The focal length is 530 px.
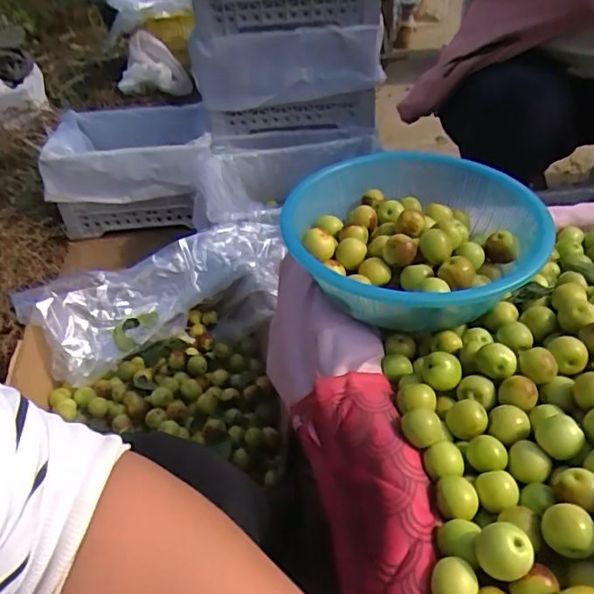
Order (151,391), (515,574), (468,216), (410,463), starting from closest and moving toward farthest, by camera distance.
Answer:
(515,574)
(410,463)
(468,216)
(151,391)

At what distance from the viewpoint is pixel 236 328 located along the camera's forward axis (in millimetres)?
1007

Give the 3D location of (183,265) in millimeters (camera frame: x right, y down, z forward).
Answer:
(-214, -59, 996)

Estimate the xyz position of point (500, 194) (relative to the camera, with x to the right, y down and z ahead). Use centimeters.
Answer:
(23.9, -12.0, 61.6)

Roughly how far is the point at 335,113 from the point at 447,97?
392mm

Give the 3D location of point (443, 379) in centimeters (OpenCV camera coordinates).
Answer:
(13.4, 7.5, 48.0)

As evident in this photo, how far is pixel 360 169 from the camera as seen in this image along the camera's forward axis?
65.5cm

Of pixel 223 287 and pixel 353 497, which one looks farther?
pixel 223 287

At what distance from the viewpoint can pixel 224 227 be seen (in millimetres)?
1051

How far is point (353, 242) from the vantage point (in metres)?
0.574

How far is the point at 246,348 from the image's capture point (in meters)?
1.011

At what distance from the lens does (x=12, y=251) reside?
1474mm

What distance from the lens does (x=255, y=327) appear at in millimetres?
971

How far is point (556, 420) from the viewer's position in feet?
1.352

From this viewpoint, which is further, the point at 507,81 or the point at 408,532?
the point at 507,81

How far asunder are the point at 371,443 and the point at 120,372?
65.2cm

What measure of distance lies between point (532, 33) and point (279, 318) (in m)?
0.669

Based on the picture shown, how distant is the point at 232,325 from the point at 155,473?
27.91 inches

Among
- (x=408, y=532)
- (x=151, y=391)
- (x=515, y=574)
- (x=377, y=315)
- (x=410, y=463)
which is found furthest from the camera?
(x=151, y=391)

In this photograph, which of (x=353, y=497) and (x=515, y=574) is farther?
(x=353, y=497)

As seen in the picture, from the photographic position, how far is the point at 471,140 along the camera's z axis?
43.60 inches

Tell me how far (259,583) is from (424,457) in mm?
209

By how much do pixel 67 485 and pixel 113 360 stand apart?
66.3 centimetres
